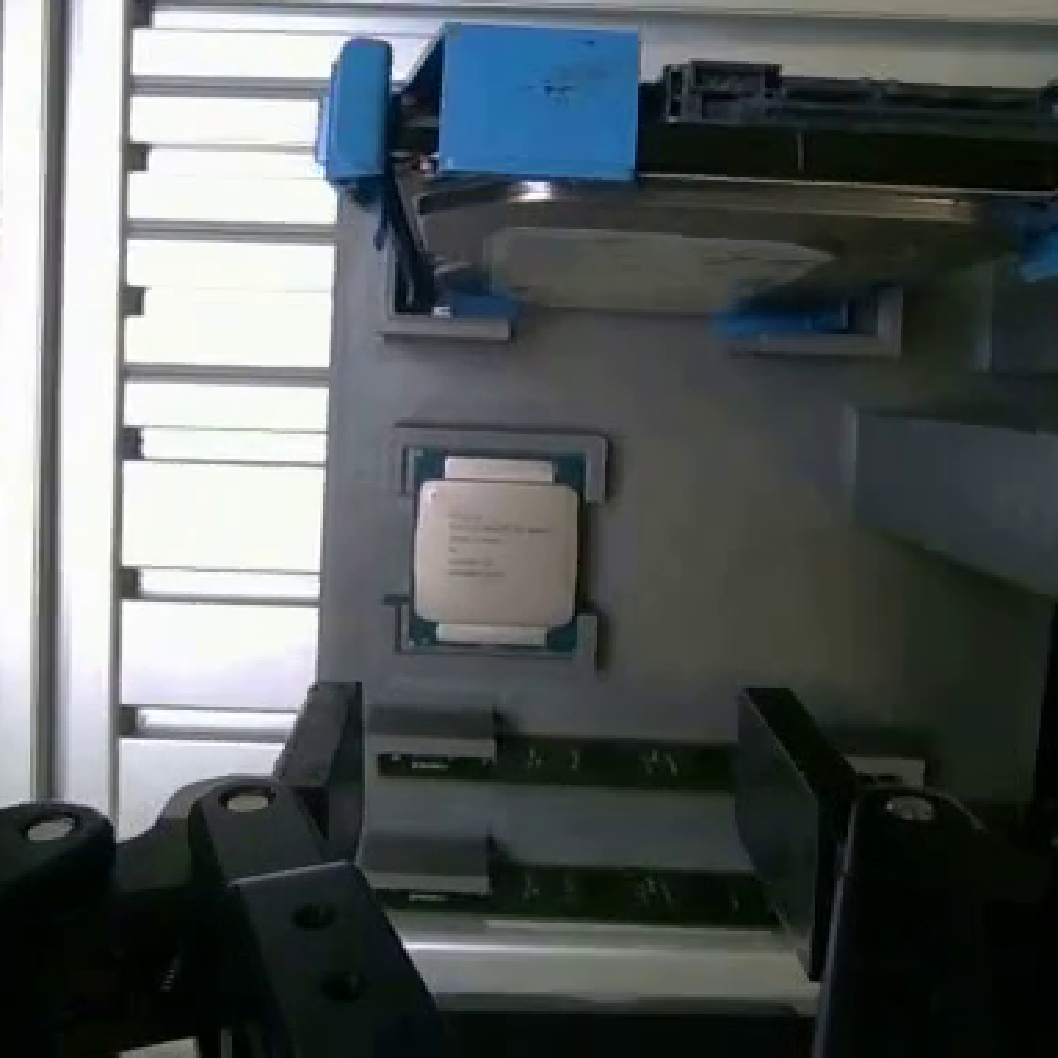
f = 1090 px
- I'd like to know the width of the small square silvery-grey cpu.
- 4 cm
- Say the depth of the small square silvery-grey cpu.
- 28 cm
